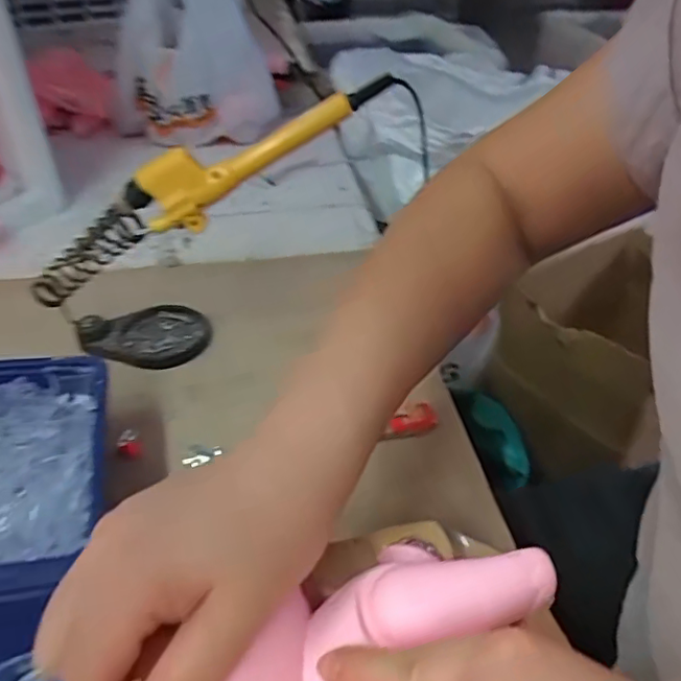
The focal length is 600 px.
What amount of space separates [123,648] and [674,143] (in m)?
0.277

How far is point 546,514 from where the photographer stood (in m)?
0.465

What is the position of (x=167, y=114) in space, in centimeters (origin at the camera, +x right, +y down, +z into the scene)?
(-21.7, -28.4, 75.6)

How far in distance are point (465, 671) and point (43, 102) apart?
3.002ft

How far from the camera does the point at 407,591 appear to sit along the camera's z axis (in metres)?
0.214

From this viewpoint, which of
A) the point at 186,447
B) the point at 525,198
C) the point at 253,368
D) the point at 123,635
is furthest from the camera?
the point at 253,368

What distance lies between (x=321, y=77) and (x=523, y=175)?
0.916m

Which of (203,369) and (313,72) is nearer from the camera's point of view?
(203,369)

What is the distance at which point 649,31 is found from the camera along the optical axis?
10.05 inches

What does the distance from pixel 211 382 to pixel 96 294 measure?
0.147m

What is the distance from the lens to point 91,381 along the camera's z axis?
35.5cm

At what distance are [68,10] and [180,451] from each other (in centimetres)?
123.4

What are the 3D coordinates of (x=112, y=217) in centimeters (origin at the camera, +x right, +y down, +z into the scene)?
(-15.5, -8.3, 40.9)

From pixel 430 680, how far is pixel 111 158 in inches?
33.73

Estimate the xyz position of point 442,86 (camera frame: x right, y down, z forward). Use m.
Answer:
(0.211, -0.526, 1.246)

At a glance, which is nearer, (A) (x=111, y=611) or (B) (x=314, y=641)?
(A) (x=111, y=611)

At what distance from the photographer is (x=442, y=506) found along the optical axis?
342 mm

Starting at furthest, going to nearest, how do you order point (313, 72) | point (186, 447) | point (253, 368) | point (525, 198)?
point (313, 72), point (253, 368), point (186, 447), point (525, 198)

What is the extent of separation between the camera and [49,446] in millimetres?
333

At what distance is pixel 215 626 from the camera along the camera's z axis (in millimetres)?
191

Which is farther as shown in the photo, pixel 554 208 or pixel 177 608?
pixel 554 208

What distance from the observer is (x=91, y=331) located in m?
0.445

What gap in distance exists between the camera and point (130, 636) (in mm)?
184
